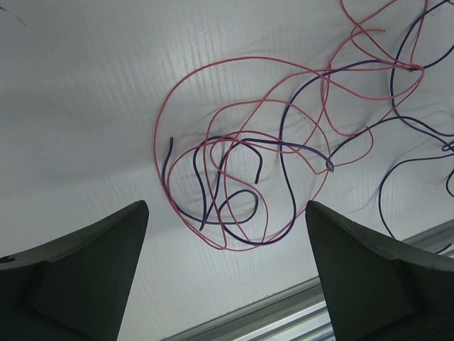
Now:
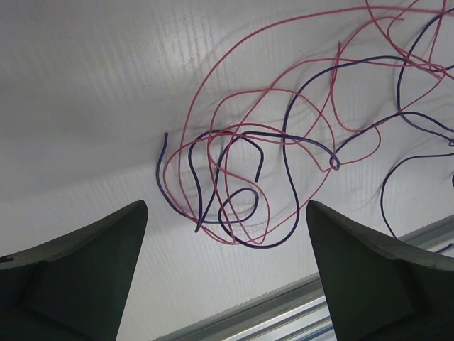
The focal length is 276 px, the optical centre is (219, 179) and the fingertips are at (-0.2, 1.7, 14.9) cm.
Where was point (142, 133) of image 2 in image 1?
[149, 137]
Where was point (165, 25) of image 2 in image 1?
[171, 40]
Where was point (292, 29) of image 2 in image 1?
[286, 43]
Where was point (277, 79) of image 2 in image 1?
[273, 89]
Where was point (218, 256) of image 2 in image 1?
[221, 257]
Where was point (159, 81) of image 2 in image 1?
[166, 89]
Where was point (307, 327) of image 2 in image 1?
[310, 333]
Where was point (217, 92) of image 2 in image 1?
[218, 100]
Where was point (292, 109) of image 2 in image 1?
[287, 118]
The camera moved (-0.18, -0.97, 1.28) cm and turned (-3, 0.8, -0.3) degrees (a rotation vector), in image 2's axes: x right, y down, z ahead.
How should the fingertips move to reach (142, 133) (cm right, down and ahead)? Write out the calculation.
In image 1: (149, 137)
Lens distortion: small
With the camera's turn undone = (149, 137) rotated by (3, -0.8, 0.3) degrees = (144, 122)
Shift in y = 122 - 133 = -11 px
Pixels from centre = 122 - 179 = -57 px
Depth = (focal length * move down - pixels from centre * move ahead) / shift = (276 * (-0.97) - (-57) * 1.28) / (-11) = (-267.72 - (-72.96)) / (-11) = -194.76 / (-11) = 17.7 cm
Right of the camera = (x - centre x) * depth / focal length = (142 - 219) * 17.7 / 276 = -4.9 cm
Down from the camera = (y - centre y) * depth / focal length = (133 - 179) * 17.7 / 276 = -2.9 cm
Offset = (right, down, depth) - fingertips = (-4.9, -2.9, 17.7) - (-0.2, 1.7, 14.9) = (-4.7, -4.6, 2.8) cm
Between the fingers? no
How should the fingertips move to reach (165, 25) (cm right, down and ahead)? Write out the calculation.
In image 1: (171, 40)
Lens distortion: small
With the camera's turn undone = (171, 40) rotated by (3, -0.8, 0.3) degrees = (166, 21)
Shift in y = 21 - 25 = -4 px, too small to triangulate
Depth ~ 15.2 cm
Right of the camera = (x - centre x) * depth / focal length = (165 - 219) * 15.2 / 276 = -3.0 cm
Down from the camera = (y - centre y) * depth / focal length = (25 - 179) * 15.2 / 276 = -8.5 cm
Offset = (right, down, depth) - fingertips = (-3.0, -8.5, 15.2) - (-0.2, 1.7, 14.9) = (-2.8, -10.2, 0.3) cm
Between the fingers? no
